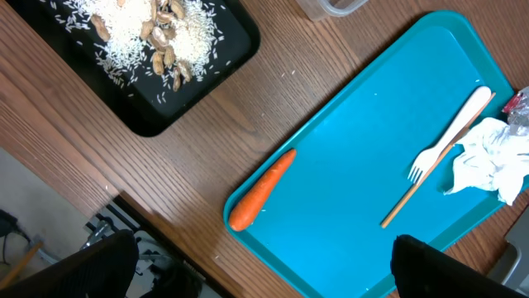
1. in gripper-cam coordinates, is the rice-and-nut scraps located at (141, 29) an up move or a down move?
up
2. What lateral correction lines the TCP up with the rice-and-nut scraps located at (141, 29), in meters? Use signs: + is left.
0.143
3. Can you tell how far the rice-and-nut scraps located at (141, 29) is from the camera, in meters?
0.307
